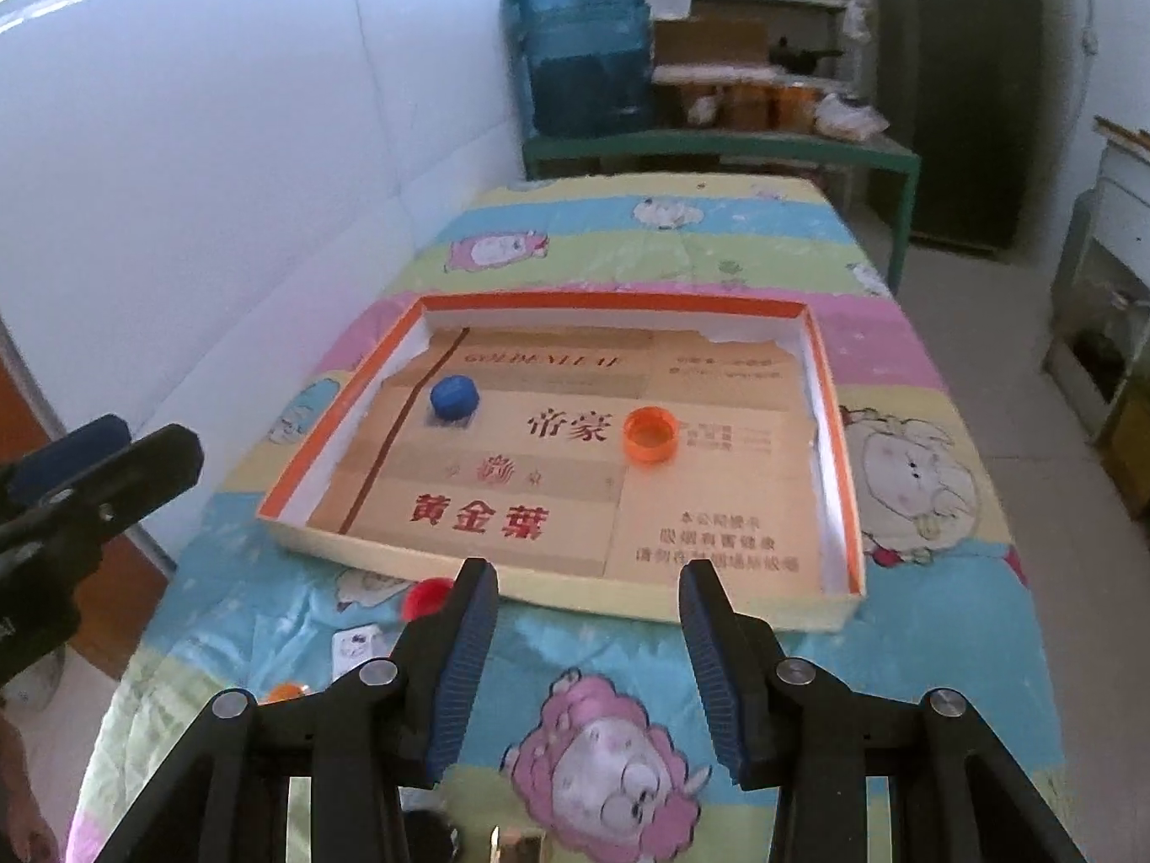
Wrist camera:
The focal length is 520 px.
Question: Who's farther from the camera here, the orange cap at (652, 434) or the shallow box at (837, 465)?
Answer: The orange cap.

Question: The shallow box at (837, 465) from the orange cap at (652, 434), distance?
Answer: About 103 millimetres.

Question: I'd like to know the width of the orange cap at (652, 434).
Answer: About 31 millimetres.

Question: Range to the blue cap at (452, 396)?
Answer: About 310 millimetres.

